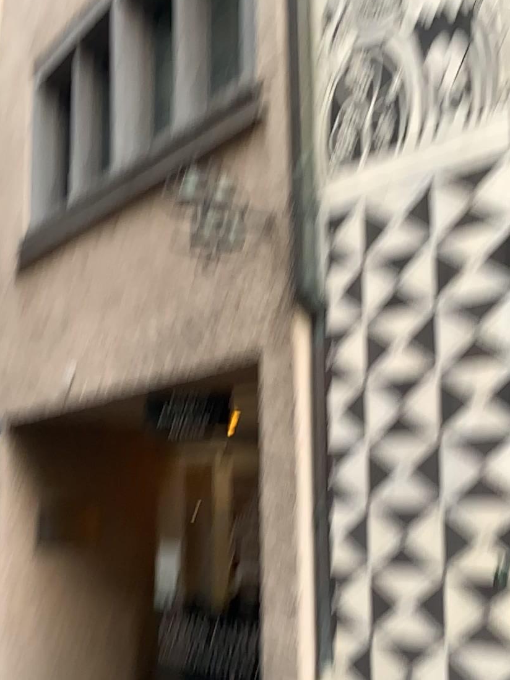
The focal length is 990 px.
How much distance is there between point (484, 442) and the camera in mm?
3707

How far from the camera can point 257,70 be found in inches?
195

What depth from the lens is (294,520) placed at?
444cm

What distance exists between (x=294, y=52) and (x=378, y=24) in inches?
21.3

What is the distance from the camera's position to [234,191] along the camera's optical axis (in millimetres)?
4977

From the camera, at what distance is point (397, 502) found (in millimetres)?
4001

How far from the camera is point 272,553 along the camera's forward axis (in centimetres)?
459

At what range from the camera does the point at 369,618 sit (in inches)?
160

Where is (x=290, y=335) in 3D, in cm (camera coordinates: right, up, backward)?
(16, 2, -457)

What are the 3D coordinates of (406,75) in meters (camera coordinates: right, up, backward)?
(0.64, 1.12, -4.21)

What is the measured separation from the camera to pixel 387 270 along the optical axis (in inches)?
164

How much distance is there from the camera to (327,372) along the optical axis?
14.4 feet

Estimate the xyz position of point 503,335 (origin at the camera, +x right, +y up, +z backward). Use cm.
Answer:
(93, 2, -369)
